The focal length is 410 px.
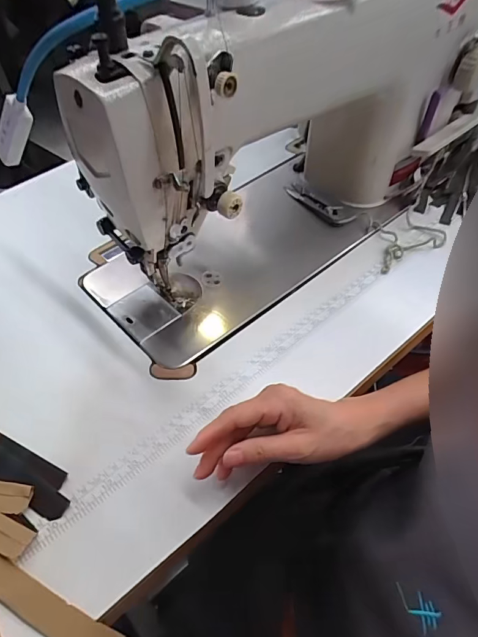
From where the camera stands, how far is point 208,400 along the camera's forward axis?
1.215ft

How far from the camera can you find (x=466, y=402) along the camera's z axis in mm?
222

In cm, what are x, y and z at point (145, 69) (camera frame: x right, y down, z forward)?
(-6.1, -15.7, 28.1)

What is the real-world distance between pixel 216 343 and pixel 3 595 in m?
0.268

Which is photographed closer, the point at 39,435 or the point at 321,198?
the point at 39,435

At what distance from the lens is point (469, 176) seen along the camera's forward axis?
0.580 metres

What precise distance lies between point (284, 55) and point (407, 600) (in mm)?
384

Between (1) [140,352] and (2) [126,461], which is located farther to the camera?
(1) [140,352]

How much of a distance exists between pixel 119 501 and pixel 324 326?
0.258 meters

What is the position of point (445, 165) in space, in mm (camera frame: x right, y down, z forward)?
(273, -199, 607)

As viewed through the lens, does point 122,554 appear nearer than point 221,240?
Yes

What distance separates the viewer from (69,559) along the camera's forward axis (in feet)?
0.910

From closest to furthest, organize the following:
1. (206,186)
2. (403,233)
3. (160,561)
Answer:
(160,561), (206,186), (403,233)

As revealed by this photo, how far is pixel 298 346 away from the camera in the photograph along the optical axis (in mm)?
413

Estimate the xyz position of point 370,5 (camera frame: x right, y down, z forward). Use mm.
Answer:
(106, -254, 387)

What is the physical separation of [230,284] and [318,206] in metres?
0.171

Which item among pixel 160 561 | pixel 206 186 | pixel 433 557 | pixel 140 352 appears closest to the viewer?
pixel 433 557

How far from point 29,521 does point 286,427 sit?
0.690 ft

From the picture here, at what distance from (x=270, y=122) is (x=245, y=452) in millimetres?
271

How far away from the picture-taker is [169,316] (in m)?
0.434

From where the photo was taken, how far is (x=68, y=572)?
0.889ft

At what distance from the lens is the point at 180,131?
1.015 feet

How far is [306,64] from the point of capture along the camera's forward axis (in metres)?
0.377
